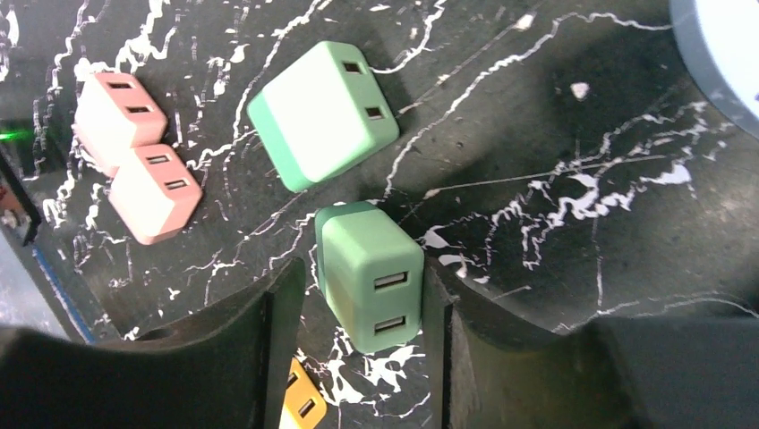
**With respect to the pink cube located at [157, 192], is the green socket cube located at [319, 115] on the right or the left as seen in the photo?**
right

**If the green socket cube located at [319, 115] were slid to the pink cube located at [157, 192], which way would it move in the image, down or up?**
down

**For the green socket cube located at [319, 115] to reach the pink cube located at [157, 192], which depth direction relative to the camera is needed: farther or closer?**
farther

